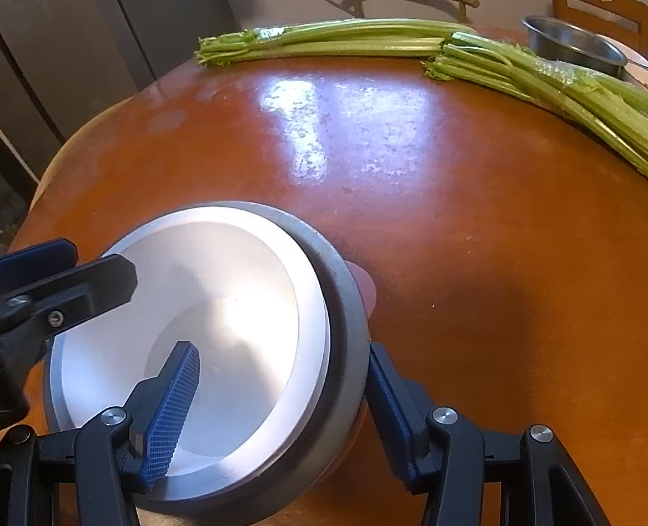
- Who's closer to the camera, the spot at <176, 56> or the spot at <427, 82>?
= spot at <427, 82>
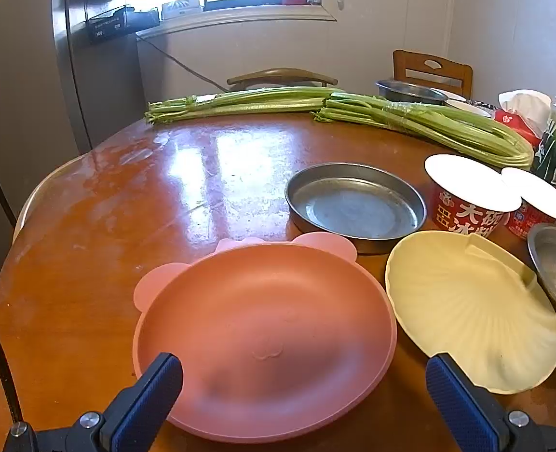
- Who's closer to the camera, the spot at <389, 347> or the spot at <133, 277>?
= spot at <389, 347>
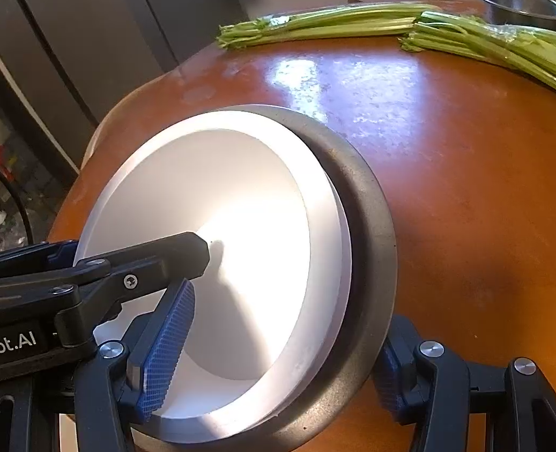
- Who's closer to the camera, the spot at <193, 57> or the spot at <275, 150>?
= spot at <275, 150>
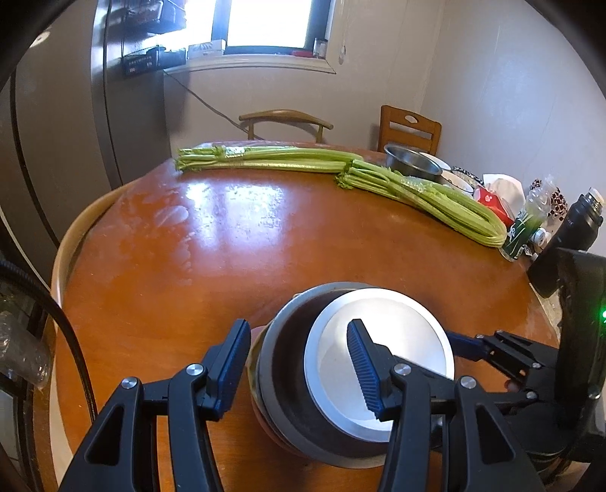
- Who's closer to the camera, the spot at <396, 324> or the spot at <161, 89>?
= spot at <396, 324>
